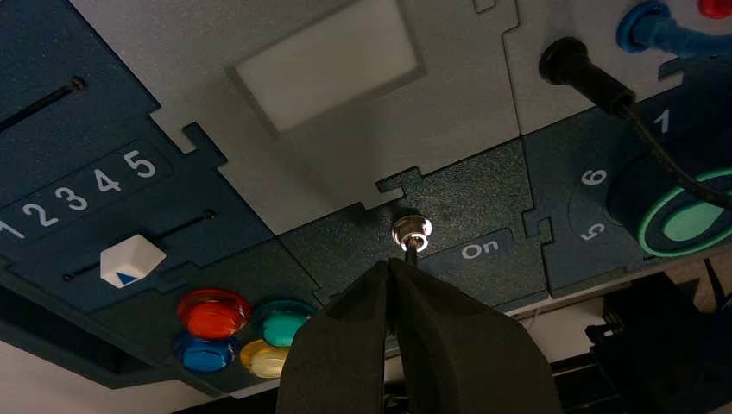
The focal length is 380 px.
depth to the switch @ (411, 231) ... 14.8 cm.
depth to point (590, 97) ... 9.7 cm.
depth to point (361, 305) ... 9.6 cm.
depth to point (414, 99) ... 11.8 cm.
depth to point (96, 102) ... 10.8 cm.
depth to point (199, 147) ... 12.1 cm.
